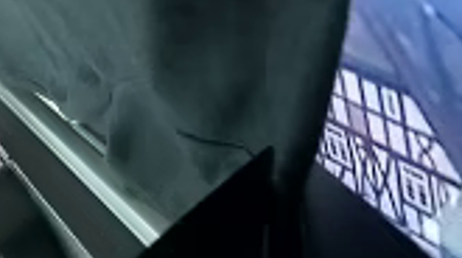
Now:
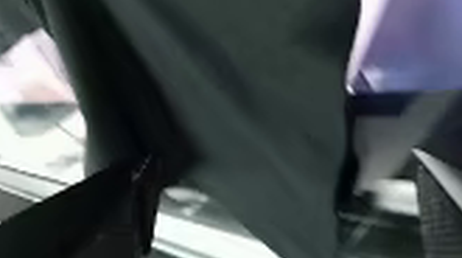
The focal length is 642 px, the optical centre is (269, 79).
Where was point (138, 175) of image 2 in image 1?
on the gripper
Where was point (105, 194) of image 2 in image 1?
on the gripper
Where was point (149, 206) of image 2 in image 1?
on the gripper
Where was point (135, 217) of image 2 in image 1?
on the gripper
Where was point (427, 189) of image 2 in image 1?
on the gripper
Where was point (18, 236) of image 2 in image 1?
on the gripper
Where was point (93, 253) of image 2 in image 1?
on the gripper
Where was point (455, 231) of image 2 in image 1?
on the gripper
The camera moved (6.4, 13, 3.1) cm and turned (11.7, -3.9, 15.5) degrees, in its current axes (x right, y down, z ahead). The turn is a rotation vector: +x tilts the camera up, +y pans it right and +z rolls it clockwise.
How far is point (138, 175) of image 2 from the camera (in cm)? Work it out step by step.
Match in image 1: it moves with the camera, so can't triangulate
Depth ≈ 14.5 cm
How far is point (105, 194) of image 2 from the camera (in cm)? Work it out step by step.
Match in image 1: it moves with the camera, so can't triangulate
Depth ≈ 13.1 cm
